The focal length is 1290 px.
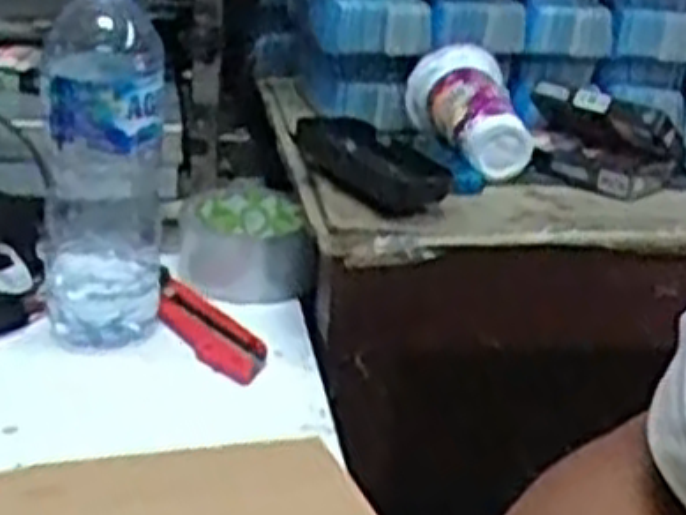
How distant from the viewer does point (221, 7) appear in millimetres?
889

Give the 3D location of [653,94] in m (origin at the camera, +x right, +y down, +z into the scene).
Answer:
(0.223, -0.117, 0.913)

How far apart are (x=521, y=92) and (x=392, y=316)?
25.1 centimetres

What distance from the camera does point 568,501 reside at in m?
0.41

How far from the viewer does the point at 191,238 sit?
0.85 m

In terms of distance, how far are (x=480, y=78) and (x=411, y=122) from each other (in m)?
0.06

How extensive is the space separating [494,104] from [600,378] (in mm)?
195

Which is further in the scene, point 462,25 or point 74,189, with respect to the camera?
point 462,25

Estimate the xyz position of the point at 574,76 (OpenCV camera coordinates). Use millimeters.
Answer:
(165, -129, 913)

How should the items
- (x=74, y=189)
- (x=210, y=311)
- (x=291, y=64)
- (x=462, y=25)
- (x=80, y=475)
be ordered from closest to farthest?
1. (x=80, y=475)
2. (x=74, y=189)
3. (x=210, y=311)
4. (x=462, y=25)
5. (x=291, y=64)

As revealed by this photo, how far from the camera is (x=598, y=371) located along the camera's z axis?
743mm

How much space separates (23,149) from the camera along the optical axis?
2.704ft

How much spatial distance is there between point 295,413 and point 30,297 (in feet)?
0.56

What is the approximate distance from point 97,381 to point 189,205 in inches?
6.11

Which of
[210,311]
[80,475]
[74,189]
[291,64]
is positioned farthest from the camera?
[291,64]

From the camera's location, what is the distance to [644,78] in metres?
0.92

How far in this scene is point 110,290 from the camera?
75.8 cm

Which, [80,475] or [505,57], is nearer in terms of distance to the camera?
[80,475]

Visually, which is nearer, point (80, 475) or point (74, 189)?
point (80, 475)

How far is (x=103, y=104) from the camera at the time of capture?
2.252 feet

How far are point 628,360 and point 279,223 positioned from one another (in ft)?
0.86

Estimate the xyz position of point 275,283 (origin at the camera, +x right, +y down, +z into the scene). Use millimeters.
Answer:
(-43, 16, 839)

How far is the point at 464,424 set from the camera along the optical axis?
73.0 centimetres
